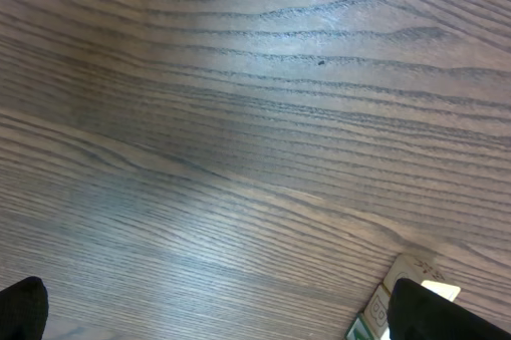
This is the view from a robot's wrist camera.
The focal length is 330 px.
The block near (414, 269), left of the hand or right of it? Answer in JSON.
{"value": "right"}
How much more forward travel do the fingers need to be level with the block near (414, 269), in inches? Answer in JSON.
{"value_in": 4.3}
